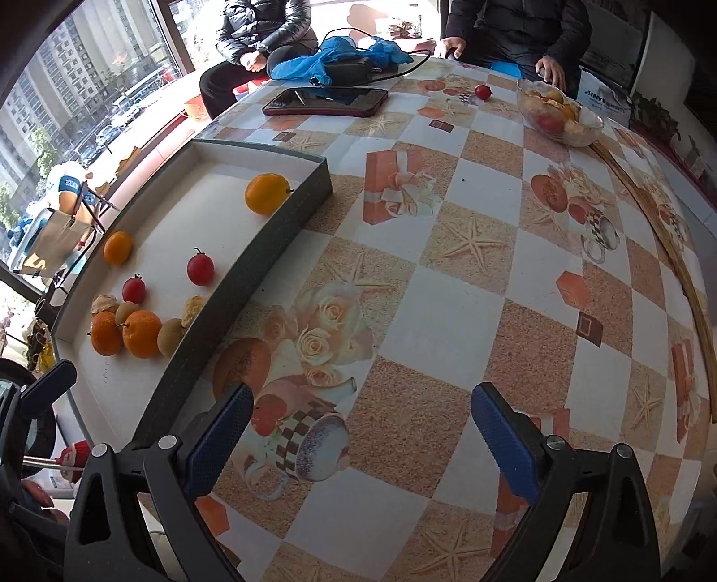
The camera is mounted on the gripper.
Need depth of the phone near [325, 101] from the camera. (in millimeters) around 278 mm
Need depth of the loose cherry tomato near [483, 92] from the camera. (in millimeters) around 263 mm
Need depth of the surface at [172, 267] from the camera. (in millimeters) around 199 mm
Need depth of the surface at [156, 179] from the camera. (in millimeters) around 224 mm
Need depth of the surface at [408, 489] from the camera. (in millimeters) around 126 mm
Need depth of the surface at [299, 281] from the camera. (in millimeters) around 183 mm
